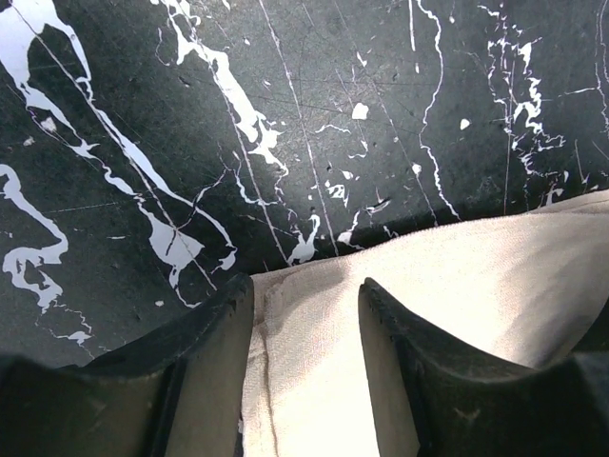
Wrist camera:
Q: Please report the distance between the lens and point (518, 171). Use inches.
A: 7.4
Q: how far is it point (128, 54) to point (391, 152)
Use inches.
A: 3.7
Q: i need the depth for point (546, 186)
Use inches.
A: 7.8
Q: which one closer to camera, point (391, 152) or point (384, 329)?
A: point (384, 329)
Q: What is the distance between the camera and point (128, 54) (inches)?
A: 4.5
Q: Camera distance of point (185, 102) (inches)?
A: 4.9
Q: How far apart, point to point, are point (185, 102) and point (11, 21) (inches)?
A: 1.8
